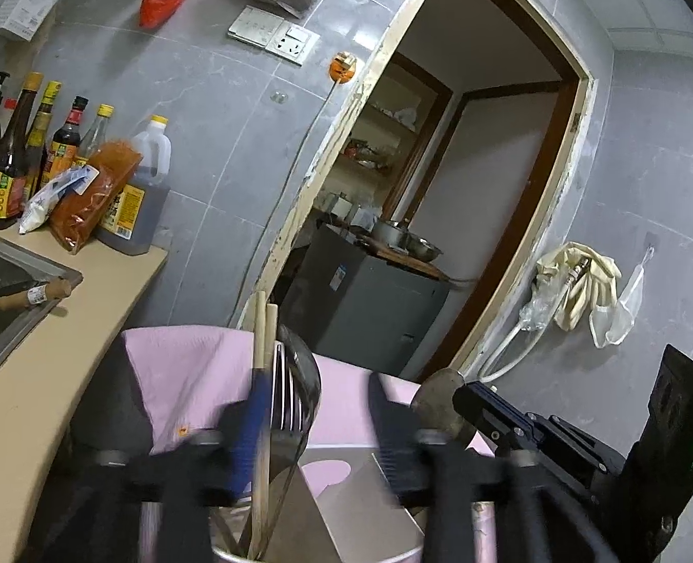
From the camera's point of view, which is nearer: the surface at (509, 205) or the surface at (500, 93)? The surface at (509, 205)
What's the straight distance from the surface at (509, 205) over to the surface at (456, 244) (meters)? ~0.34 meters
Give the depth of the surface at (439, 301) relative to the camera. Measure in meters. ~1.36 meters
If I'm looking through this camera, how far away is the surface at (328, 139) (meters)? ~0.62 meters
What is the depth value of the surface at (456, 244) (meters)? ~1.47 meters
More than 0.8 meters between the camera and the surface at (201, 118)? No
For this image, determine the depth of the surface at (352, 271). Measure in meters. ~1.17 meters
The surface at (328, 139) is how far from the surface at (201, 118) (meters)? ~0.26 meters
